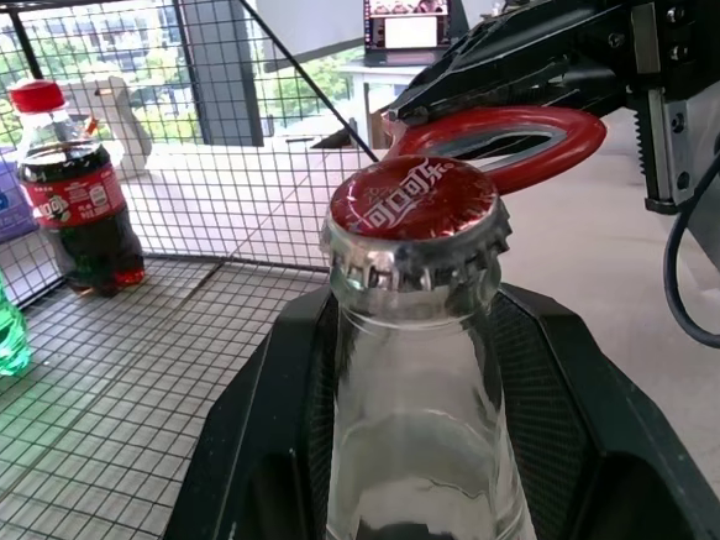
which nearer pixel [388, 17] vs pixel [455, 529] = Pixel [455, 529].
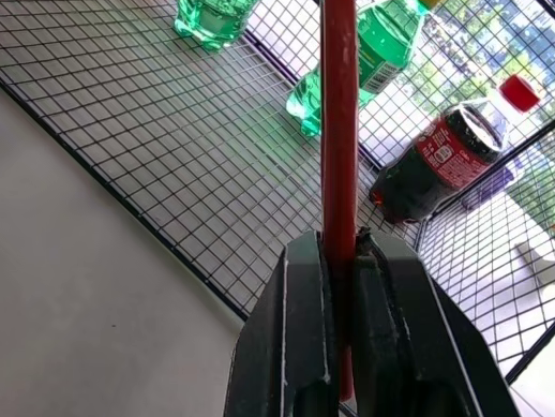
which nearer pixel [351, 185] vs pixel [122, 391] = Pixel [351, 185].
